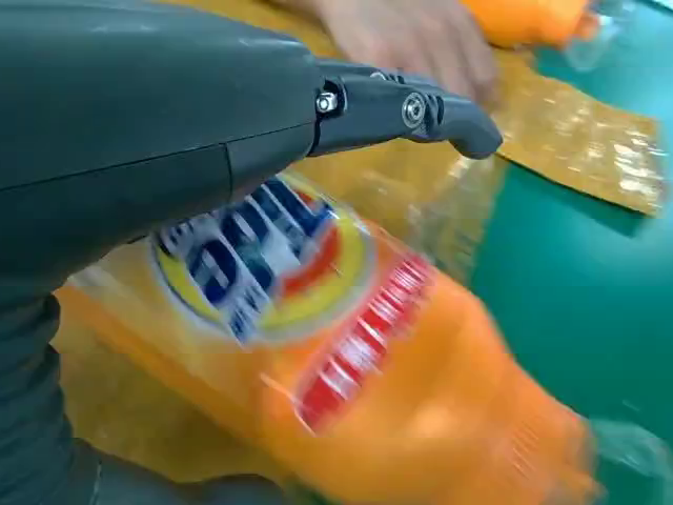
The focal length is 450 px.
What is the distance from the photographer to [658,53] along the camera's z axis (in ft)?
1.095

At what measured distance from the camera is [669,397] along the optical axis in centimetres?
17.3

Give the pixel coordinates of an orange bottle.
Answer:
[368,367]

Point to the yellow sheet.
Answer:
[568,148]

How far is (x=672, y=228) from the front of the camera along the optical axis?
229 millimetres

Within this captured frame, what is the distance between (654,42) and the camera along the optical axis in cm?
34.1

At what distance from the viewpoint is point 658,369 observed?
0.592 ft

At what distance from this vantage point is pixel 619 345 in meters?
0.186
